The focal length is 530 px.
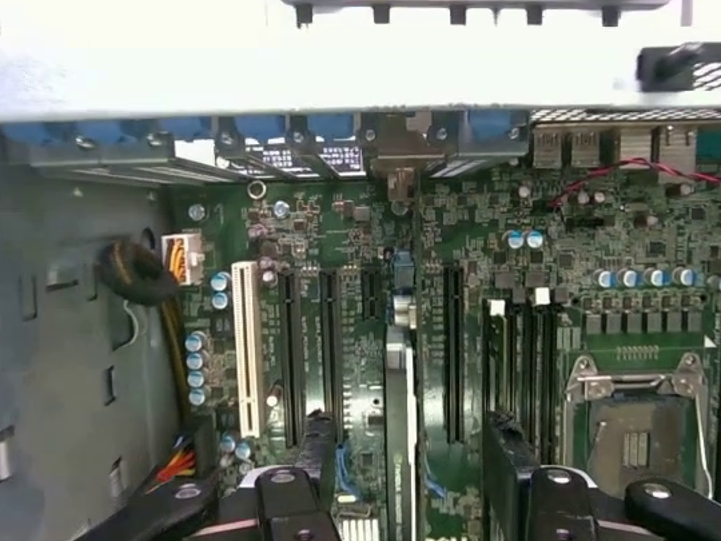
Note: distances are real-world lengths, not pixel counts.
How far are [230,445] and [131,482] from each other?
2.05 inches

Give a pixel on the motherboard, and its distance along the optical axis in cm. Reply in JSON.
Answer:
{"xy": [493, 274], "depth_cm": 26.0}

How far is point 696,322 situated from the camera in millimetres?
255

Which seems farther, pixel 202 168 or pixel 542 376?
pixel 542 376

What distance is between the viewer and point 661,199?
0.836 ft

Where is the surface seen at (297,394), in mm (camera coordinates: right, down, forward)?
(-32, 63, 268)

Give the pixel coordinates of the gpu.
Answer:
[399,474]

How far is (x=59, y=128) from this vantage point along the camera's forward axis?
0.479ft

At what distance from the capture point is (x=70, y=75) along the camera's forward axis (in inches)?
4.29

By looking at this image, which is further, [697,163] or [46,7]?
[46,7]

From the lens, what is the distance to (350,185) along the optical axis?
259 mm

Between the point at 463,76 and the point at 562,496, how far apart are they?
84 mm

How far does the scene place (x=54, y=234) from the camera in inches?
6.99

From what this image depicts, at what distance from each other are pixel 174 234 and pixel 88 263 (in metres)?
0.068

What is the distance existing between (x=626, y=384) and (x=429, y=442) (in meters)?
0.106

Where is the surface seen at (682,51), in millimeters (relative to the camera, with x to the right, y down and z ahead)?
(67, -46, 105)

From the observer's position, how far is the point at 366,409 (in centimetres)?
27.0

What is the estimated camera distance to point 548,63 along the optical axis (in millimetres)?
106

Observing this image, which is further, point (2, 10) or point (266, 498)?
point (2, 10)
